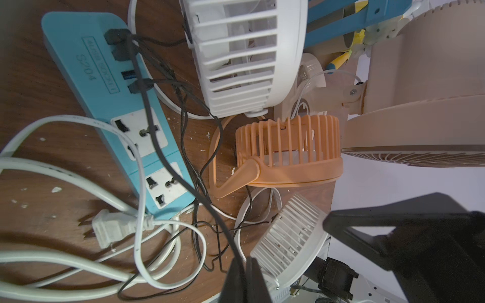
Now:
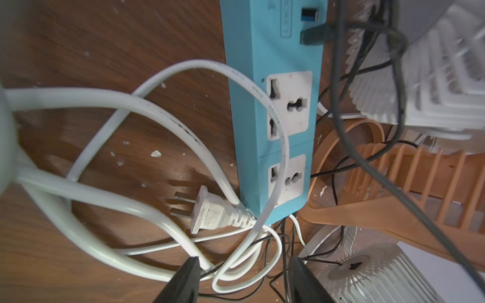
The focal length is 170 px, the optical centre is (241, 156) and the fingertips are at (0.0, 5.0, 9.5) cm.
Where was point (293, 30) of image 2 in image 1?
[120, 86]
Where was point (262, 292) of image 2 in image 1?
[208, 271]
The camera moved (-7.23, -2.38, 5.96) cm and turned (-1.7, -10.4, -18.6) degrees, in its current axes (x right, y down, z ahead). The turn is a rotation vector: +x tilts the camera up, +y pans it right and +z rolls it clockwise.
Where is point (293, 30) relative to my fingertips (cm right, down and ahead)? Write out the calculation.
In image 1: (120, 86)
Lens distortion: small
Corrected for the turn = (120, 86) rotated by (1.7, 10.4, 18.6) degrees = (186, 59)
Disparity in x = 186 - 293 = -107 px
Pixels from centre = 186 - 241 = -55 px
Depth = (focal length * move right - pixels from centre * move ahead) / disparity = (170 * (-7.23) - (-55) * 5.96) / (-107) = (-1229.1 - (-327.8)) / (-107) = -901.3 / (-107) = 8.4 cm
Right of the camera: about 2.6 cm
Down from the camera: about -5.9 cm
From the fingertips = (right, down, depth) - fingertips = (2.6, -5.9, 8.4) - (0.0, 5.0, 9.5) = (2.6, -10.9, -1.1) cm
Between the fingers? no
